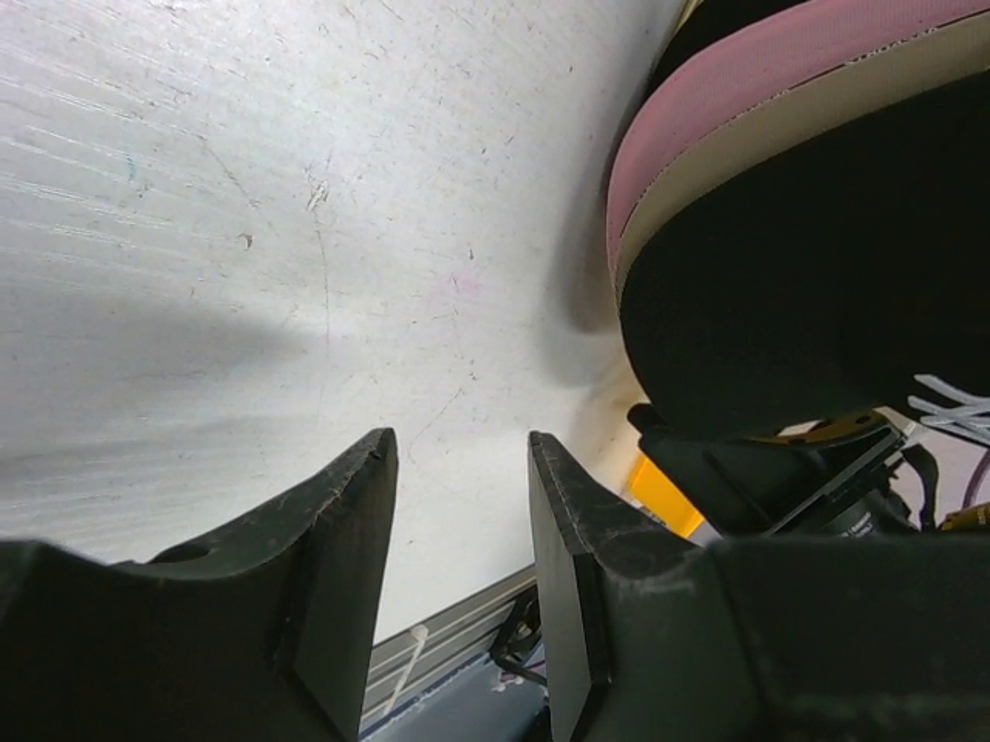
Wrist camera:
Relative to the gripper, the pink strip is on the right.
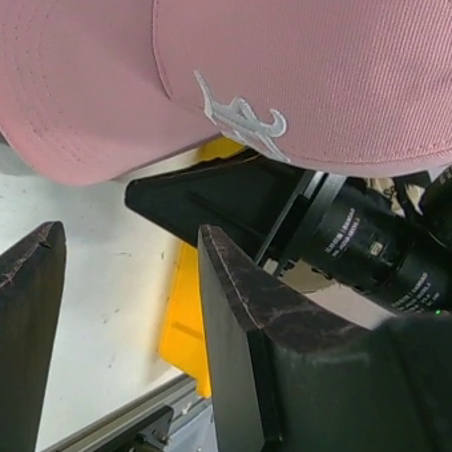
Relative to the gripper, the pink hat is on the right.
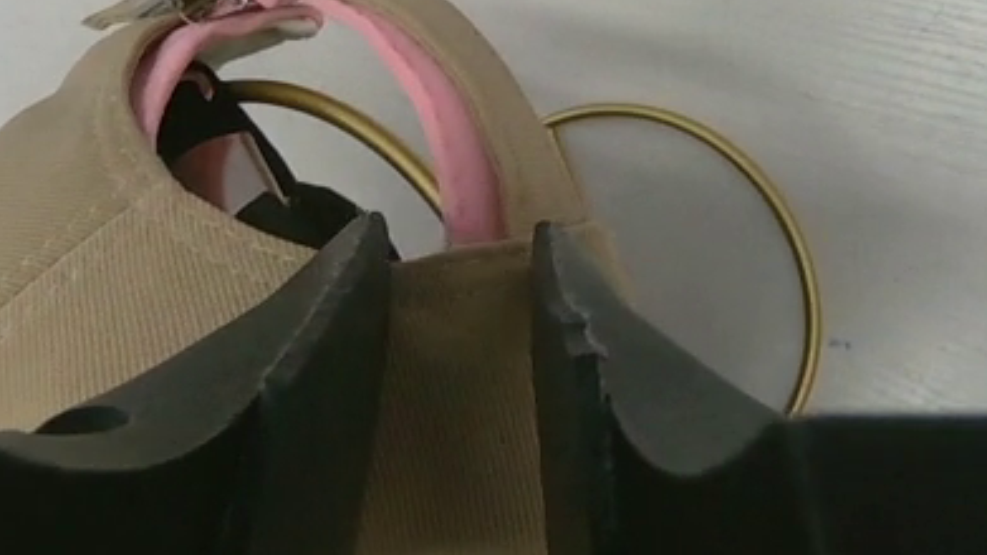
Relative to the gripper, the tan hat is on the left.
